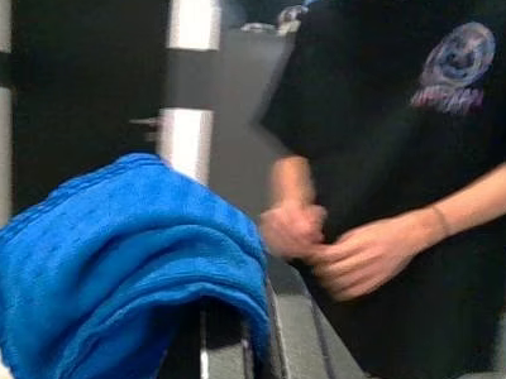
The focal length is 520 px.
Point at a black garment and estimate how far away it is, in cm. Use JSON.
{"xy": [406, 94], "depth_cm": 82.1}
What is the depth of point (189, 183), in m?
0.115
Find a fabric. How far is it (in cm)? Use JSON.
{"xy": [89, 281], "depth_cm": 9.0}
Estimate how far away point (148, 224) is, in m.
0.094
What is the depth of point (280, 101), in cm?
100.6
